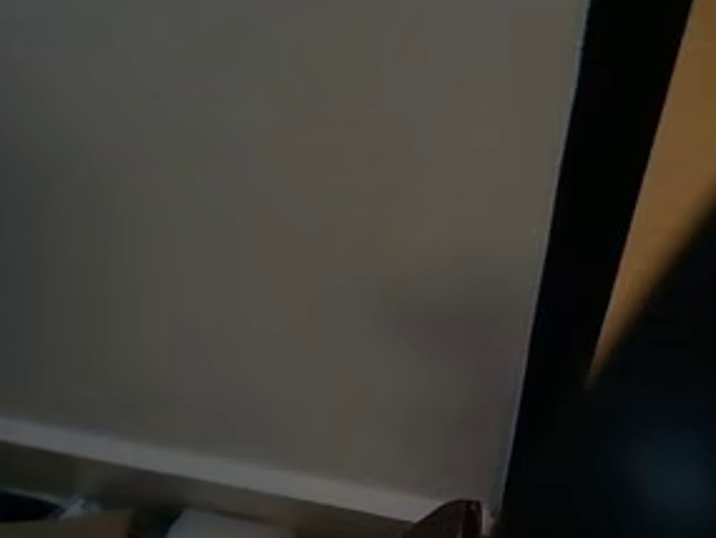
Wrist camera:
[INFO] the point at (257, 338) camera range (cm): 53.3
[INFO] range to the point at (466, 272) (cm): 45.1
[INFO] the point at (69, 159) depth (from camera) (cm): 45.6
[INFO] the point at (498, 96) depth value (cm): 37.1
